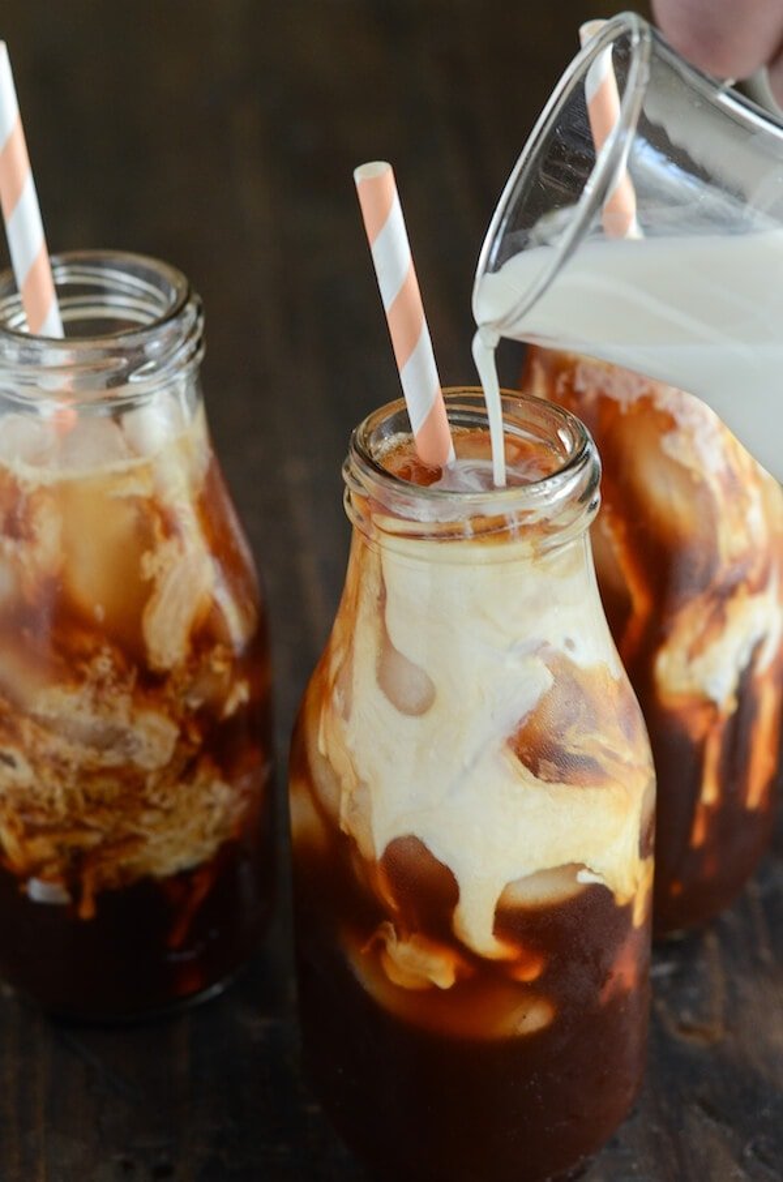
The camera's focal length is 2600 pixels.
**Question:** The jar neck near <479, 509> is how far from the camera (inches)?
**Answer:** 17.9 inches

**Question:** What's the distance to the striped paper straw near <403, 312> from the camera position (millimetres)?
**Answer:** 471 millimetres

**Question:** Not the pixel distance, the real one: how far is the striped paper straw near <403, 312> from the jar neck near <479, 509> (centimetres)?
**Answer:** 4.2 centimetres

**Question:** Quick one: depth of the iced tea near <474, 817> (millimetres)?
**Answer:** 467 millimetres

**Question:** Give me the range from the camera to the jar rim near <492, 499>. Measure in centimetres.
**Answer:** 45.3 centimetres

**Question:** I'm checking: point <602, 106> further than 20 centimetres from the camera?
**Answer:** Yep

